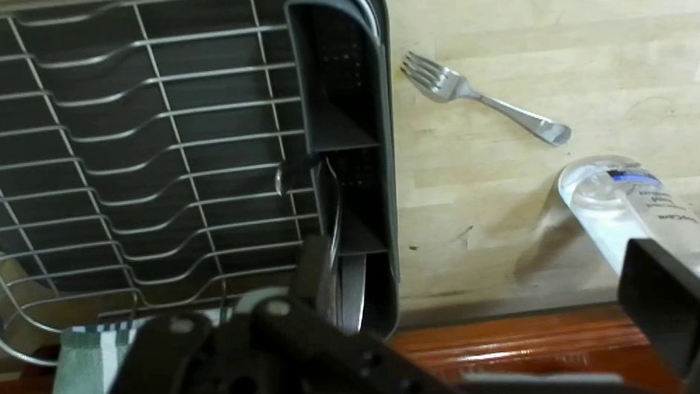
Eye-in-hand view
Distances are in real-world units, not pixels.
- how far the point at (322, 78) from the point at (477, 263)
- 317 millimetres.
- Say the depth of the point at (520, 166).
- 569 millimetres.
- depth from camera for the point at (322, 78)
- 441 millimetres.
